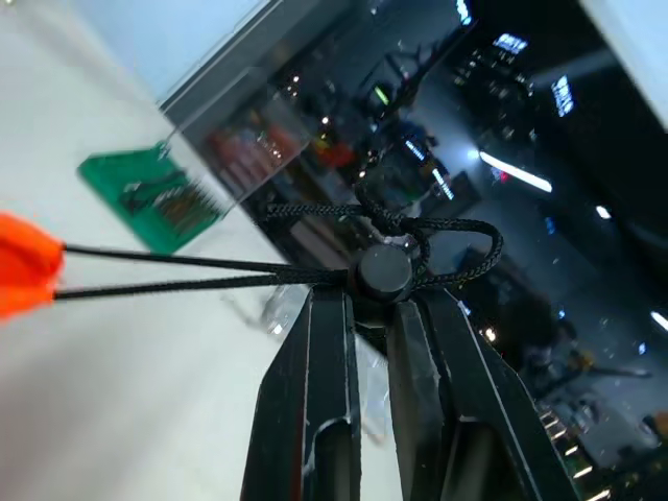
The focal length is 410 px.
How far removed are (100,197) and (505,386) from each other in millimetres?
356

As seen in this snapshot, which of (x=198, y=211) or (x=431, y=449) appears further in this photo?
(x=198, y=211)

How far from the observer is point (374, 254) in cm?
9.0

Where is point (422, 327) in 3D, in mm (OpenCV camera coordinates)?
(17, 14, 77)

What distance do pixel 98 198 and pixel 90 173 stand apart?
2.1 cm

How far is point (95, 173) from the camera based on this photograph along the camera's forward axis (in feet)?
1.077

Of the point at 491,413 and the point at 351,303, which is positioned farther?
the point at 351,303

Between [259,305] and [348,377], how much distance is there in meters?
0.387

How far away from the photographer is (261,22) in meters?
0.731

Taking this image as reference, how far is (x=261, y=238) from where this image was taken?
0.584 metres

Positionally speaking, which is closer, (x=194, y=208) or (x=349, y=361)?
(x=349, y=361)

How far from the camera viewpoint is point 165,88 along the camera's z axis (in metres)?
0.721

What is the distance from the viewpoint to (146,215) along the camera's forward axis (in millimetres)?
347

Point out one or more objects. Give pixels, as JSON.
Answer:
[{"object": "drawstring cord", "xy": [188, 259]}]

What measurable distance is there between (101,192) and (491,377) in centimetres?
34.5

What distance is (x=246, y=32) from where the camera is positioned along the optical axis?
2.423 feet

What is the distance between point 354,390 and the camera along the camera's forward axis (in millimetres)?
64

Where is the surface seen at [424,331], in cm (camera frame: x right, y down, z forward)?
(1.7, 1.5, 7.5)
